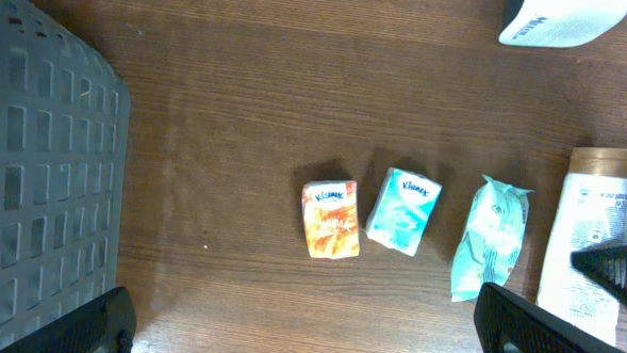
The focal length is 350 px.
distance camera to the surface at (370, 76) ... 36.6 centimeters
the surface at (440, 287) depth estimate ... 37.2 centimeters
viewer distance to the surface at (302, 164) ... 37.1 centimeters
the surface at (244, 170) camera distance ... 37.3 centimeters
